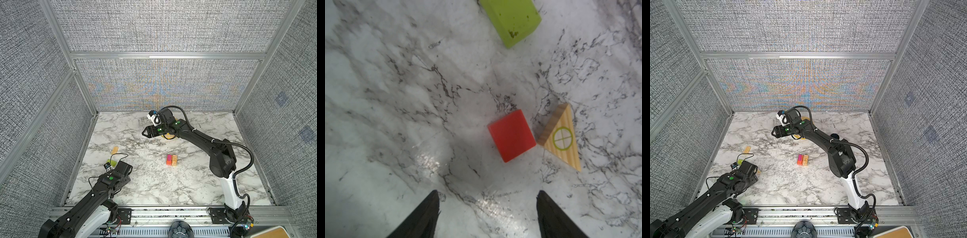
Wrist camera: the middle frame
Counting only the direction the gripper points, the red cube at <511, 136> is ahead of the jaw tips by one inch.
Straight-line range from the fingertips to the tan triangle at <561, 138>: three inches.
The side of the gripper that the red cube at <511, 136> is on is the right.
